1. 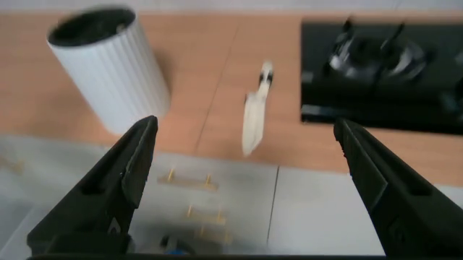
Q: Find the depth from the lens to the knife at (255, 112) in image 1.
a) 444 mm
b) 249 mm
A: a
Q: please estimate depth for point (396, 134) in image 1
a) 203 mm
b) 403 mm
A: b
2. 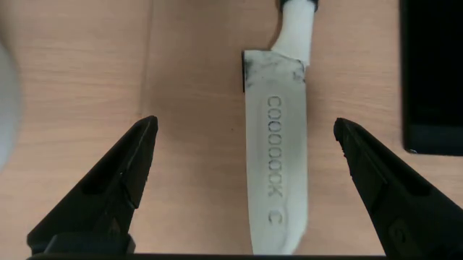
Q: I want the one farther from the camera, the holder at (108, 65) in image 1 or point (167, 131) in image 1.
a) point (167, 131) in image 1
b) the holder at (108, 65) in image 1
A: a
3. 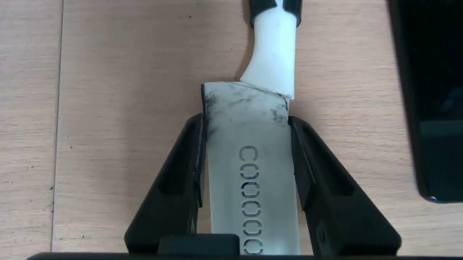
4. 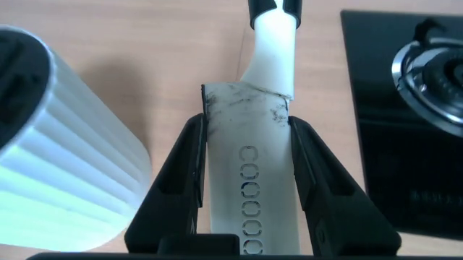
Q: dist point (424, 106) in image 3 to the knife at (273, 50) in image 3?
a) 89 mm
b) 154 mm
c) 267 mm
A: a
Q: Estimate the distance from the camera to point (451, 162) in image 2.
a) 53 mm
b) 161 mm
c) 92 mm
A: b
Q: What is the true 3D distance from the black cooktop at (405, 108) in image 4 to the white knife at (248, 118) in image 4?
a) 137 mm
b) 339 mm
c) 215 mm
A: b
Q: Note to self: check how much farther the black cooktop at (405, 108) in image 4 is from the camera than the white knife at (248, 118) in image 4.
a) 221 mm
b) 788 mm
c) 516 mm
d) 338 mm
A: a
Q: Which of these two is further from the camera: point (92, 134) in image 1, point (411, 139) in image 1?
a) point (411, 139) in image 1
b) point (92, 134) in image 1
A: b
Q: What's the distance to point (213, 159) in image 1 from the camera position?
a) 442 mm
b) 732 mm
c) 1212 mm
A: a
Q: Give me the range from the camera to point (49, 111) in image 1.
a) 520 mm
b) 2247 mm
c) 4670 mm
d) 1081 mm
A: a
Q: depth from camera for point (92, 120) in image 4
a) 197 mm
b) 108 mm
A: a
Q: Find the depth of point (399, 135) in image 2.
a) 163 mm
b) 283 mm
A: a
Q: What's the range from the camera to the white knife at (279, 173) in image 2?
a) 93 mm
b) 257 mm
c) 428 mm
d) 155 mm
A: d
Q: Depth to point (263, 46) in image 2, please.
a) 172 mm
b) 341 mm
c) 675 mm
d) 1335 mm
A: a
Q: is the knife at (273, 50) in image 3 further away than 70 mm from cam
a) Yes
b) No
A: a
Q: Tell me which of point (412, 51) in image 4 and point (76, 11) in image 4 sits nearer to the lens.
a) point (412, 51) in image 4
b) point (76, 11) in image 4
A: a
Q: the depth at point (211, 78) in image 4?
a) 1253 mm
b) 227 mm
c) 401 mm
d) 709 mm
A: c
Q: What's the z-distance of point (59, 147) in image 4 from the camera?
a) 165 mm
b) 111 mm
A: a
